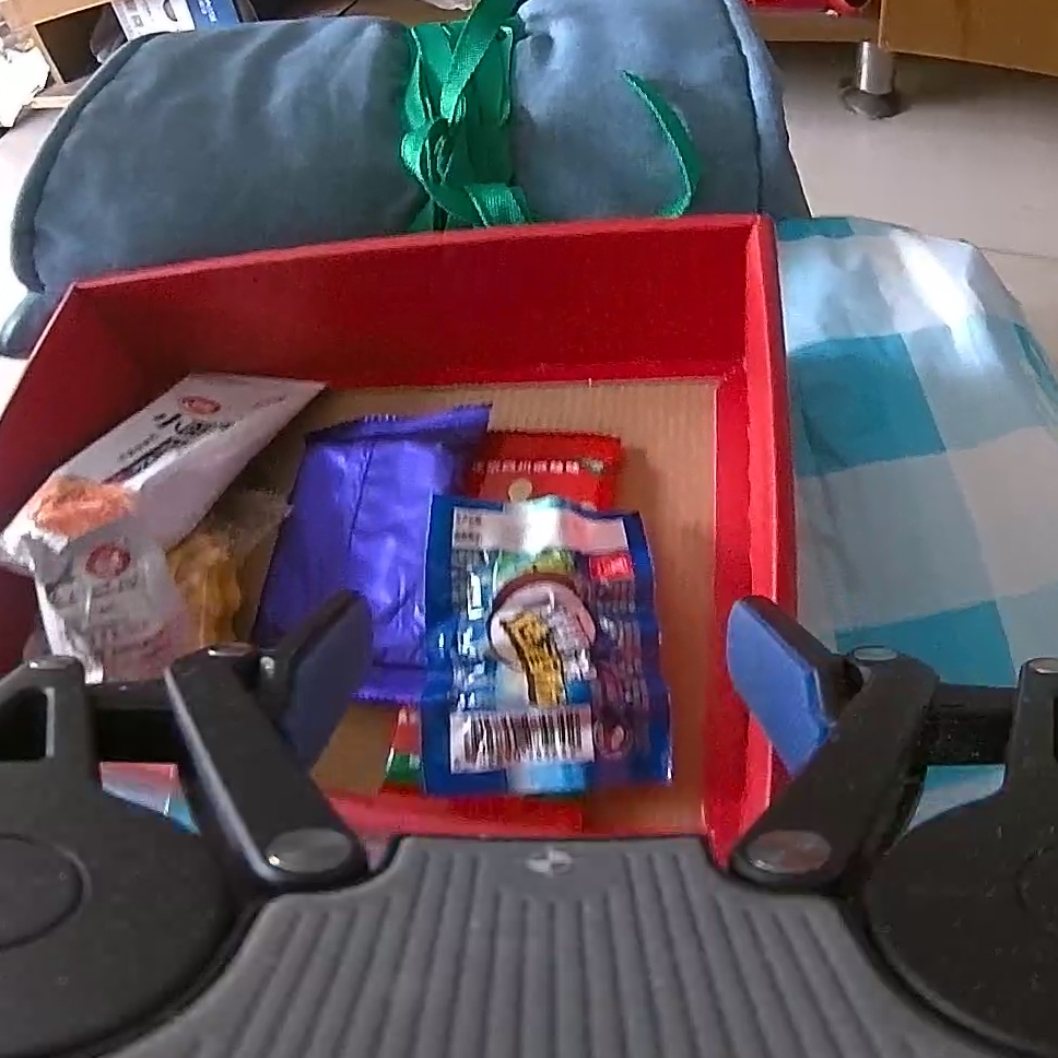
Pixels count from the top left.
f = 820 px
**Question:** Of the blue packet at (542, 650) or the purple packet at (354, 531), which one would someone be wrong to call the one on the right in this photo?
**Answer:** the purple packet

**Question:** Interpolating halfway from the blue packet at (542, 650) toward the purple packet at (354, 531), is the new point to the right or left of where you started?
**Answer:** left

